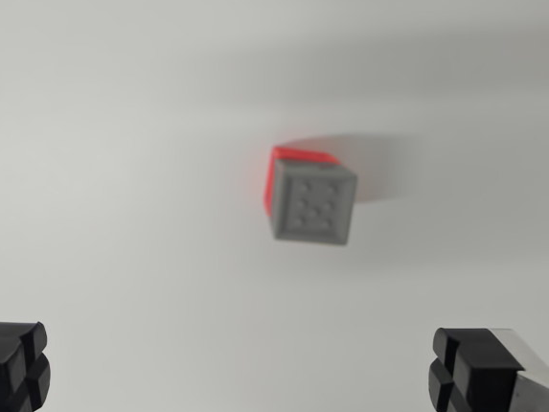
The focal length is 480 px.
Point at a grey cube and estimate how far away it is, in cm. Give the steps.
Pixel: (313, 194)
Edges: (272, 198), (352, 205)
Span in pixels = √((352 − 272)² + (205 − 198)²) = 80 px
Actual span ≈ 5.9 cm
Depth = focal length × actual span ÷ span in pixels = 480 × 5.9 ÷ 80 = 35.4 cm
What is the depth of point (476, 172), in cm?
46.0
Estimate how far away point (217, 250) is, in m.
0.469
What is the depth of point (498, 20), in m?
0.430
